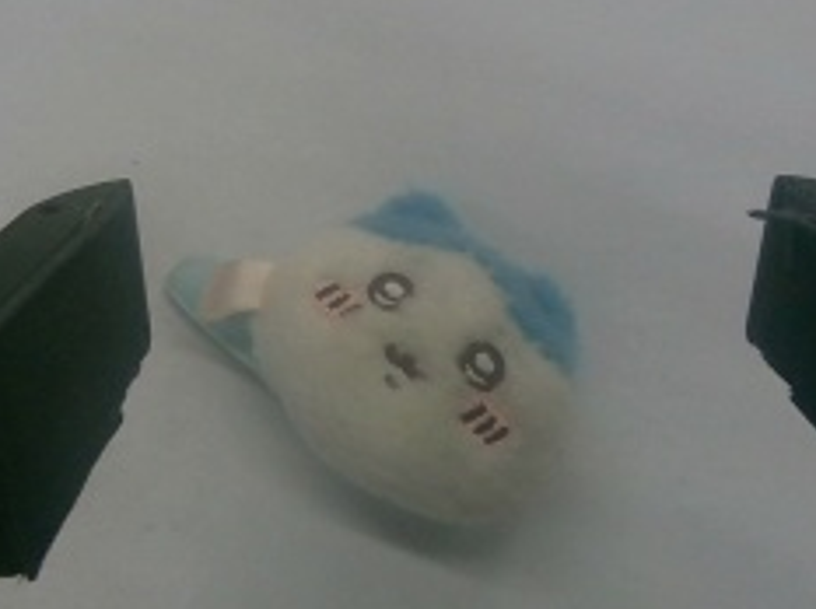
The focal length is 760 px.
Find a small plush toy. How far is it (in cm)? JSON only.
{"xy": [404, 337], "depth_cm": 13.4}
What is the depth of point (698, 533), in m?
0.156
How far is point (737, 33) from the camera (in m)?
0.210
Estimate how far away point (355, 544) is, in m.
0.150
